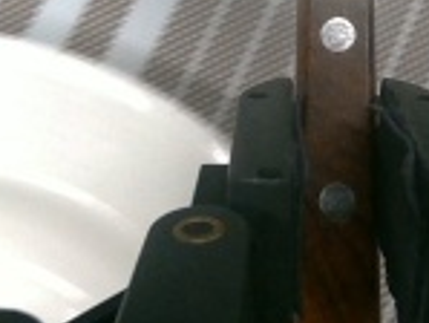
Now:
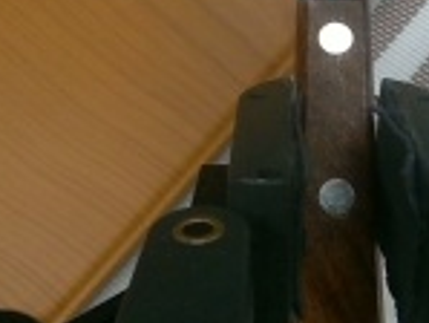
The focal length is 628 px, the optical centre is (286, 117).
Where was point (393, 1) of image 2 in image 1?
out of view
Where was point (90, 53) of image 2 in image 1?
out of view
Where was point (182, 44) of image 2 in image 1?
out of view
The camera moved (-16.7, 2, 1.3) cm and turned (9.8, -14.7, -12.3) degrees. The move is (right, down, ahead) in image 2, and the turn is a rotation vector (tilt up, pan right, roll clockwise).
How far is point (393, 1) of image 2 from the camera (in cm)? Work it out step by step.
Same point in image 1: out of view, so can't triangulate
Depth by eye ≈ 19.1 cm
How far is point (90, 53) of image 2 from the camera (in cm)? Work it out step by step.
Same point in image 1: out of view, so can't triangulate
Depth by eye ≈ 19.1 cm
